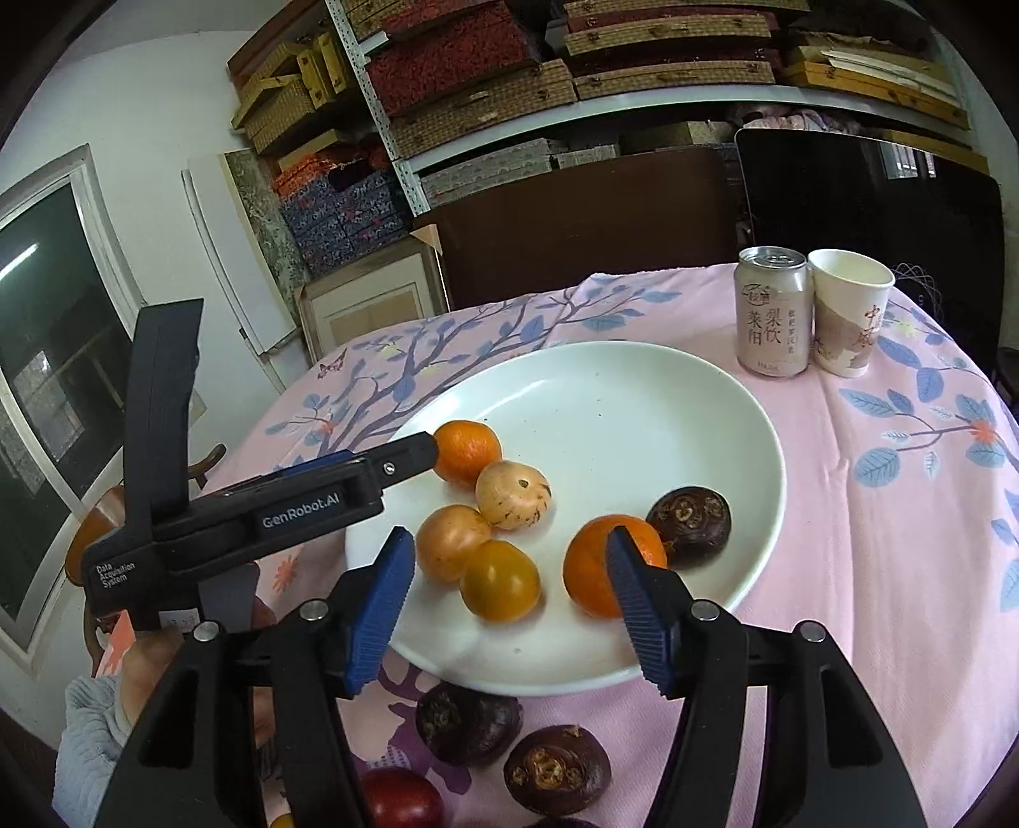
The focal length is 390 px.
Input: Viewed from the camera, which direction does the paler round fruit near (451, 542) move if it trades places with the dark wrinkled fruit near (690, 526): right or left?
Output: right
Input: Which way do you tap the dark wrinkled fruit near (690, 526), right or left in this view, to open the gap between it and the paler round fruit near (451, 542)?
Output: right
